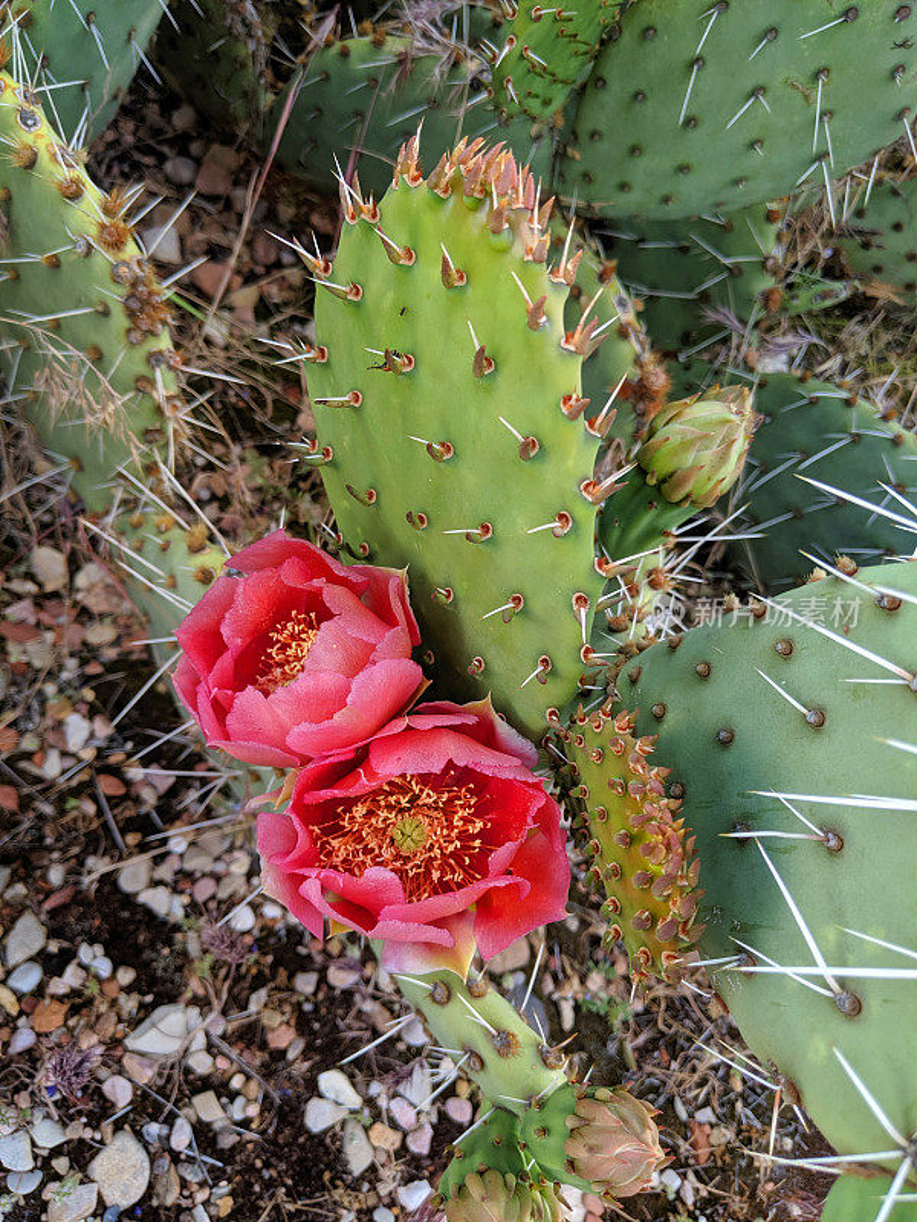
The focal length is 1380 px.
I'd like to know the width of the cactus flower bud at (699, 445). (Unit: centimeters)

2.7 cm

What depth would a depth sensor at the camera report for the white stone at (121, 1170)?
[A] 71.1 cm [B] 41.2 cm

B

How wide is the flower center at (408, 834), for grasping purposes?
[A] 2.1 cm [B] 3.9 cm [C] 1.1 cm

B

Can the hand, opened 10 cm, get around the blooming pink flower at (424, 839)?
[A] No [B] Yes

B

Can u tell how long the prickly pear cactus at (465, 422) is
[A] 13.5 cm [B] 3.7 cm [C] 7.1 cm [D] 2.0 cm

A

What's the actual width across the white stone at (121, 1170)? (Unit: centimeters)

1.8 cm

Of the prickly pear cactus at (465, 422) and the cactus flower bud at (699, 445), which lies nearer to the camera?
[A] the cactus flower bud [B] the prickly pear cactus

B

